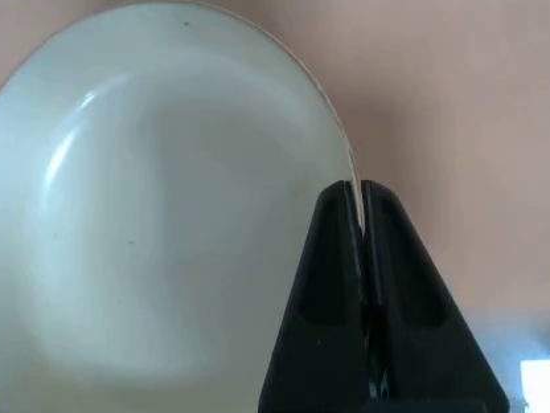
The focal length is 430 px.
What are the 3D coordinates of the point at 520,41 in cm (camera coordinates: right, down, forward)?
(10.4, -7.0, 17.2)

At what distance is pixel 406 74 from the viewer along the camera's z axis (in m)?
0.189

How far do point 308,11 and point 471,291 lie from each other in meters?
0.148

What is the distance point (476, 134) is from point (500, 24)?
48mm

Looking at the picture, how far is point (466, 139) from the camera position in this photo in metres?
0.180

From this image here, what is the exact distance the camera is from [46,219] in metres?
0.193

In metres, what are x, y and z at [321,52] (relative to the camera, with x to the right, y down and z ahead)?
(0.022, -0.072, 0.200)

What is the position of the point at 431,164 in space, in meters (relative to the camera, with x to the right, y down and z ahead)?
(0.070, -0.019, 0.186)

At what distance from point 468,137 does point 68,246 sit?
17.6 cm

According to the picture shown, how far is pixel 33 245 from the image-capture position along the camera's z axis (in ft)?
0.633

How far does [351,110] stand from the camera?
0.646 ft

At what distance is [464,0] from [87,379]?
223 mm

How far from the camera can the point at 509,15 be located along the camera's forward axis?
173 mm

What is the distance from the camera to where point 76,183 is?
0.620ft

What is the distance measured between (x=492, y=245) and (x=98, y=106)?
17.4 centimetres

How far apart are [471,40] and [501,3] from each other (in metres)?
0.020

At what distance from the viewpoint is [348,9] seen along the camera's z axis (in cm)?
19.5

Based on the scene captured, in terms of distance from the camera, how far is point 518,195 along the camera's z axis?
172 millimetres
